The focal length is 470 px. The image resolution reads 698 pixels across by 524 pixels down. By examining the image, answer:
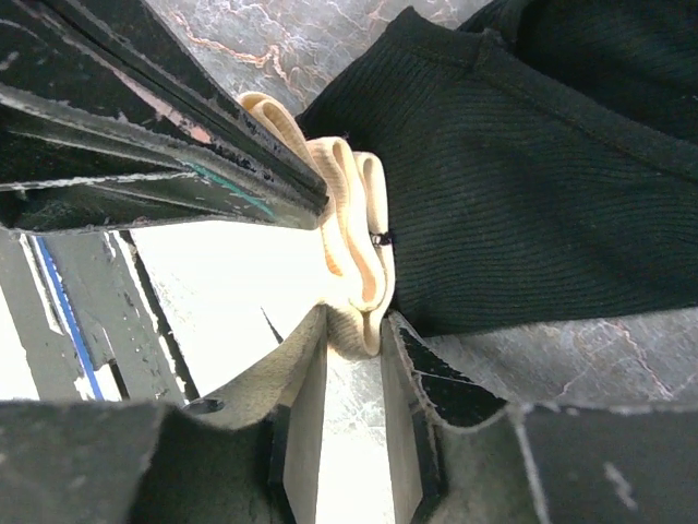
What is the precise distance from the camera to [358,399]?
0.162 m

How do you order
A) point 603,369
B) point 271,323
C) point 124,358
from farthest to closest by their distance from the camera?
point 124,358, point 271,323, point 603,369

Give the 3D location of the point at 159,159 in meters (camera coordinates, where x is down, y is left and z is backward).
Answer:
(-0.023, 0.042, -0.105)

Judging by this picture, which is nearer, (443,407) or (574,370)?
(443,407)

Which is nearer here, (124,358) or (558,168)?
(558,168)

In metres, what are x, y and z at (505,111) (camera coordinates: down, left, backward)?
(-0.037, -0.039, -0.115)

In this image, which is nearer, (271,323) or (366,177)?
(366,177)

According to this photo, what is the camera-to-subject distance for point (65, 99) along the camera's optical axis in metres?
0.080

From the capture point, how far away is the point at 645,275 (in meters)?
0.110

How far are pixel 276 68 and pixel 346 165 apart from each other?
0.068 metres

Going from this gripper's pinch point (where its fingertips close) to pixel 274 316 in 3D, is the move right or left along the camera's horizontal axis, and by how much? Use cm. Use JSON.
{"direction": "left", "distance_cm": 3.0}

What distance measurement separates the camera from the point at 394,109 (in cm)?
13.0

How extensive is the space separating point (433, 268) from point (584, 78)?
6.1 cm

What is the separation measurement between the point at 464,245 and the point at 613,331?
1.74 inches

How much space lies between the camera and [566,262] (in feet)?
0.381

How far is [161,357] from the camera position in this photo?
21.6 cm

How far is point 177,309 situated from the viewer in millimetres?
210

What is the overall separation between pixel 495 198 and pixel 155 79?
8.2 cm

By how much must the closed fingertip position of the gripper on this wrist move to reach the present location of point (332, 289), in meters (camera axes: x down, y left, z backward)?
(-0.009, 0.007, 0.013)

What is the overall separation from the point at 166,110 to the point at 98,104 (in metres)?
0.013

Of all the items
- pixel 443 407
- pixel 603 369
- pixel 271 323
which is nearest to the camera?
pixel 443 407

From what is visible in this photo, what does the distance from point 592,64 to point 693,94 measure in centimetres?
2.3

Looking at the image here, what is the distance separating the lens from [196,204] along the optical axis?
0.126 metres

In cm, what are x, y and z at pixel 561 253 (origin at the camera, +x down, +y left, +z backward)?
(-0.2, -5.3, -11.6)

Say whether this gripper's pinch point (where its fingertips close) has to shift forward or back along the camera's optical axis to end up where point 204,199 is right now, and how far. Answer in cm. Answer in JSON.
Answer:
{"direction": "back", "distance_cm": 2.6}

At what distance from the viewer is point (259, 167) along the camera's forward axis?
110mm

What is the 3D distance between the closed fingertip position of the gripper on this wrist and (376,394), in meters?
0.030
